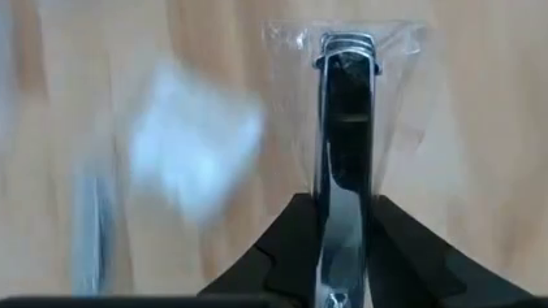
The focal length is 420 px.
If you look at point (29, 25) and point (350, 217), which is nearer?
point (350, 217)

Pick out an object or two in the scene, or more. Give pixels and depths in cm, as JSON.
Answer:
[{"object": "slim silvery tube", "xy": [344, 112], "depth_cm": 8.5}]

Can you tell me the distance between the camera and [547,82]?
0.839 feet

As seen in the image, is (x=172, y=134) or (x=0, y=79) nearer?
(x=172, y=134)

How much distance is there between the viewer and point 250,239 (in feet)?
0.857

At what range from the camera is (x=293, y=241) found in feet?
0.255

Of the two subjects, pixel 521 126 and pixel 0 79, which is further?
pixel 0 79

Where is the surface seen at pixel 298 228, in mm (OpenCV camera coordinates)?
(5, 15, 84)

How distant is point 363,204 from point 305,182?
6.68 inches

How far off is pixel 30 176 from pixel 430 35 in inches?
10.69

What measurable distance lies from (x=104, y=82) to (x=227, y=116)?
0.291 feet

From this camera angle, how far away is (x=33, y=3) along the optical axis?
0.294m

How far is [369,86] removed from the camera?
82 mm

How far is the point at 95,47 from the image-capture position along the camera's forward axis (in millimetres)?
285

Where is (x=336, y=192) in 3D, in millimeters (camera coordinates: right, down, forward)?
(14, 8, 91)

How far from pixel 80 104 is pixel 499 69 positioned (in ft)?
0.890

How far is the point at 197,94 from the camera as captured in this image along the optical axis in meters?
0.266

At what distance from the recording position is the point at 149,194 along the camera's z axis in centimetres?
27.0
